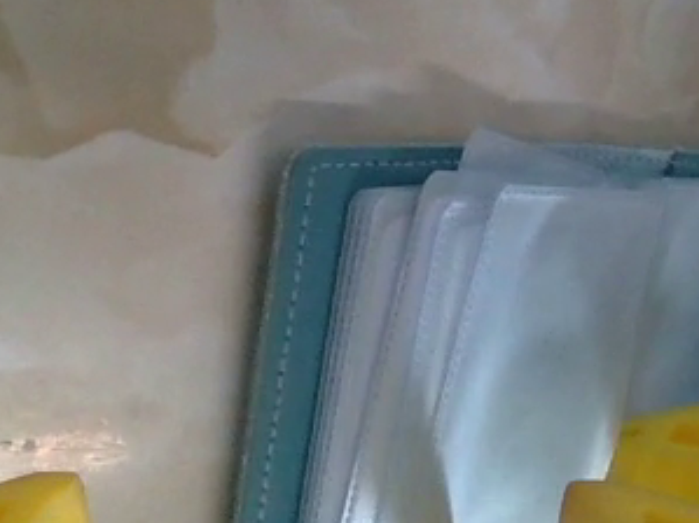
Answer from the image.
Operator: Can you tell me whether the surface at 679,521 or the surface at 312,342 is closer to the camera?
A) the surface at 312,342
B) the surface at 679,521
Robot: B
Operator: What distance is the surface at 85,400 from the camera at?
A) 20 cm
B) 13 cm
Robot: B
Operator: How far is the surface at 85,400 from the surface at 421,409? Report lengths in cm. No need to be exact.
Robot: 6 cm
